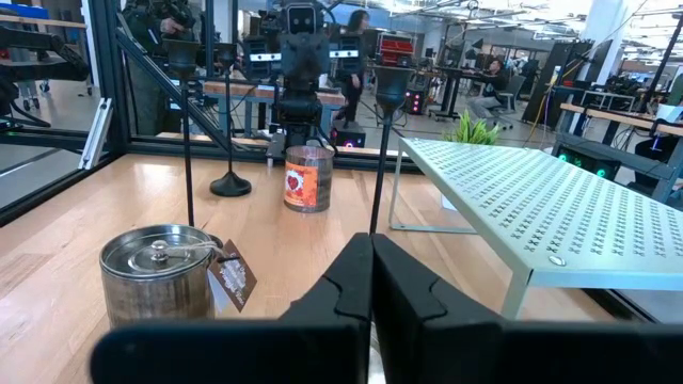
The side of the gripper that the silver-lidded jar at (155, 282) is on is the left.
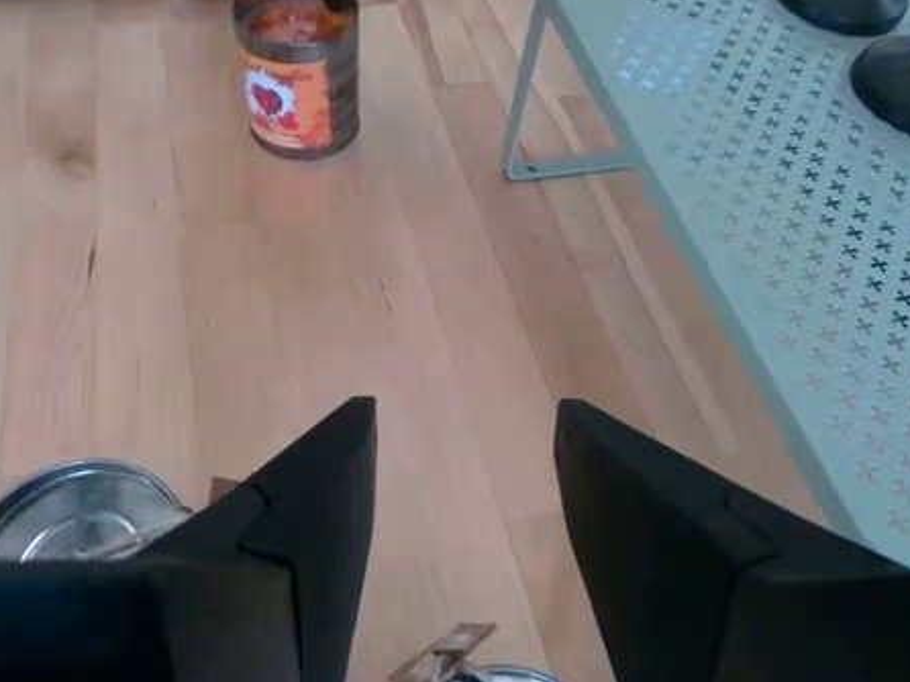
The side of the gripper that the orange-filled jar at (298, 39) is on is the left.
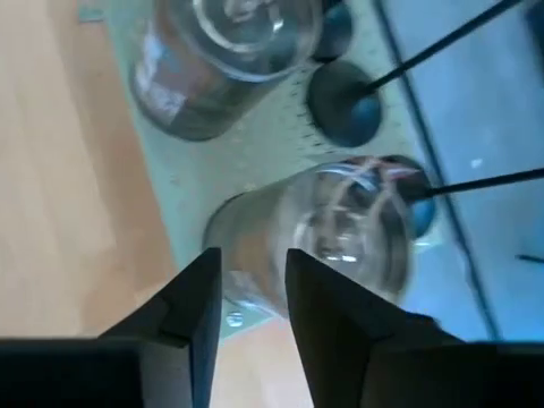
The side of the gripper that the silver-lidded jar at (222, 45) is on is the left.
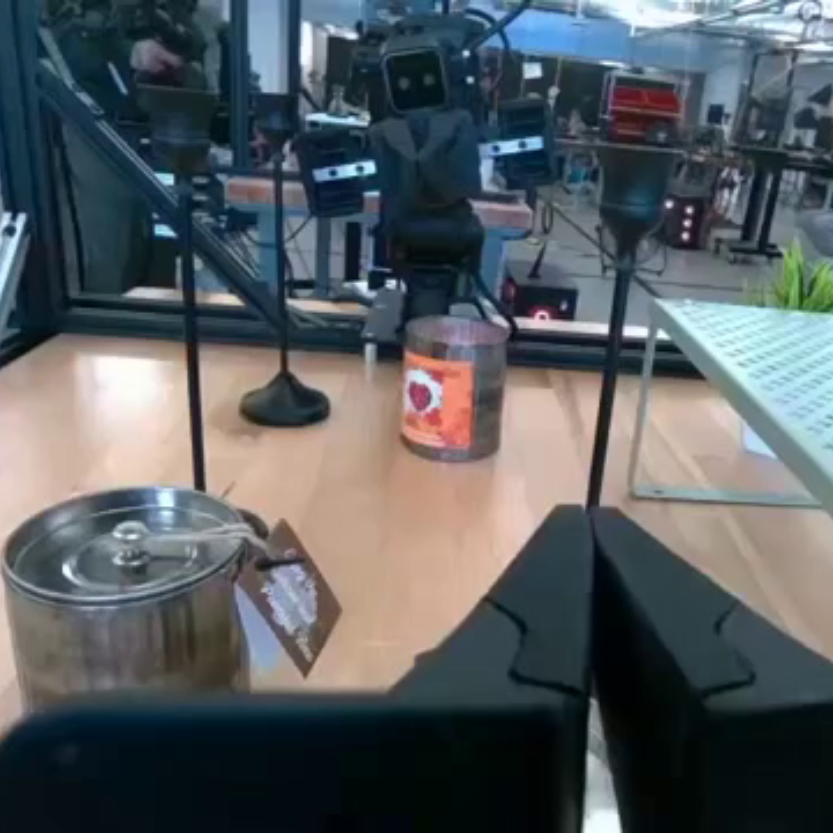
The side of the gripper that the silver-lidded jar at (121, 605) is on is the left.
